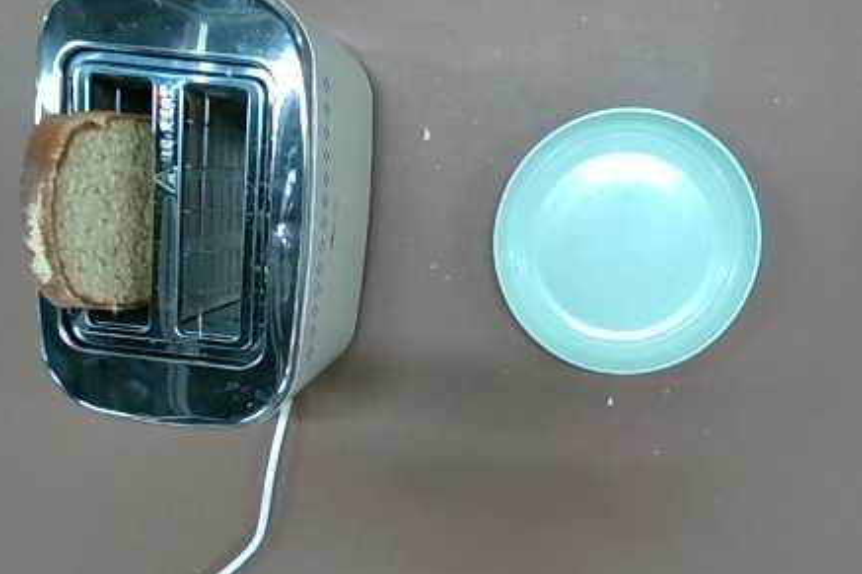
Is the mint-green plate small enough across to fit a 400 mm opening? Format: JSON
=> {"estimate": true}
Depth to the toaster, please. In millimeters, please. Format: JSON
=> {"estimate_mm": 405}
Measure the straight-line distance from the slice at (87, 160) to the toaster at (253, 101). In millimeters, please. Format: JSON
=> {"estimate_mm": 89}
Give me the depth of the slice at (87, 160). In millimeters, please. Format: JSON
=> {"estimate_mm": 388}
